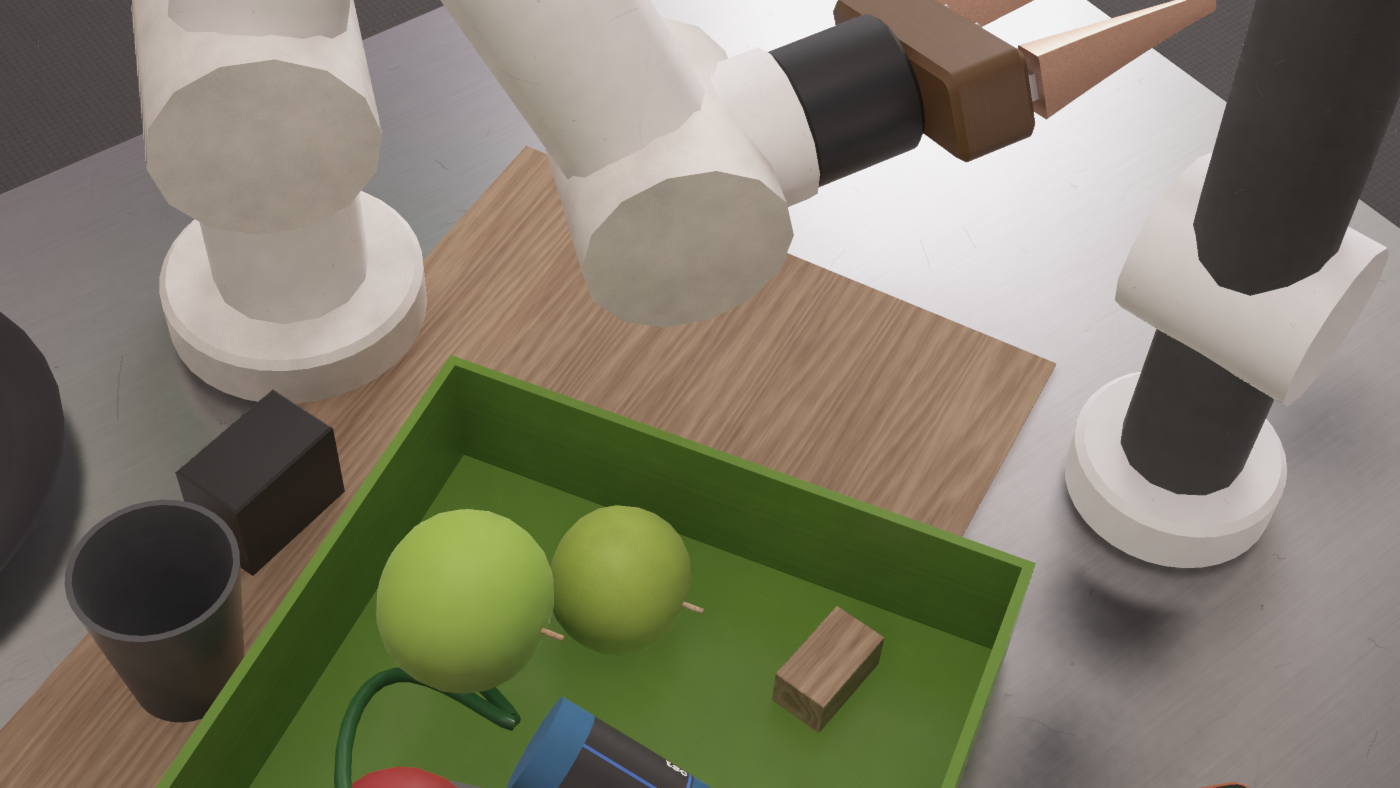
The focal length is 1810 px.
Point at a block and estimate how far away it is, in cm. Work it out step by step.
Location: (266, 477)
Edges: (227, 428), (308, 524)
Size in pixels = sqrt((308 - 227)^2 + (524 - 428)^2) = 126 px
True size ≈ 6.4 cm
Distance from the camera = focal length * true size / size in pixels = 1810 * 6.4 / 126 = 91.9 cm
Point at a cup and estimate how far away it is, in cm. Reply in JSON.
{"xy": [158, 593], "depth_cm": 84.5}
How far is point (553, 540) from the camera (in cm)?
90.9
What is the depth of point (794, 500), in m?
0.855
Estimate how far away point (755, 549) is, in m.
0.897
